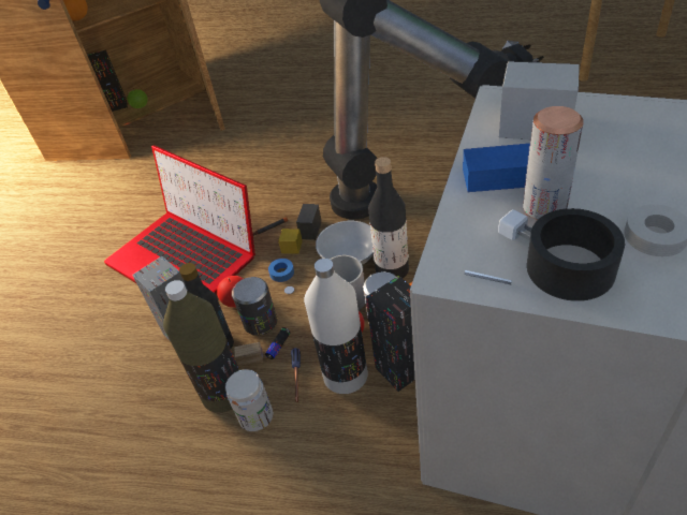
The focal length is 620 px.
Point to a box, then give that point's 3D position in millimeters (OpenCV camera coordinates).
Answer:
(392, 332), at (82, 126, 1041)

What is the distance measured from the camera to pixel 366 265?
55.71 inches

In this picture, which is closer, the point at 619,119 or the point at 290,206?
the point at 619,119

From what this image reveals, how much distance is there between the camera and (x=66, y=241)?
159.7 centimetres

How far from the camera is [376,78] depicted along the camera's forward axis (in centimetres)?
199.9

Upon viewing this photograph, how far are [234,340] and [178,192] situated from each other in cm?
43.9

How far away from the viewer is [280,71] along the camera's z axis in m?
2.105

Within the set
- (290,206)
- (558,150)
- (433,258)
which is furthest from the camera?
(290,206)

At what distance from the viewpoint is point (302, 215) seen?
1479 mm

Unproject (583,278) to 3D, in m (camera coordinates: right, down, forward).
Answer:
(0.249, 0.022, 0.635)

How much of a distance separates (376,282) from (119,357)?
565 millimetres

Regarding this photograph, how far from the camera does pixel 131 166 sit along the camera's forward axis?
5.915ft

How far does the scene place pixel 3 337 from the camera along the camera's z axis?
1.389m

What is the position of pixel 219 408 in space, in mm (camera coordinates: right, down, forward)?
(-235, 286, 1175)

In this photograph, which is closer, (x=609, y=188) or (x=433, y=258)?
(x=433, y=258)

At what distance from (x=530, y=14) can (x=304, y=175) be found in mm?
1135

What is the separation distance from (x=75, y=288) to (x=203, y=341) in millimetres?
592

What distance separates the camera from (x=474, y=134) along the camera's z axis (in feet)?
2.935

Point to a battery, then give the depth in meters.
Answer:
[277, 343], 1.261 meters

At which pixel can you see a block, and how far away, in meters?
(309,221), 1.460 meters
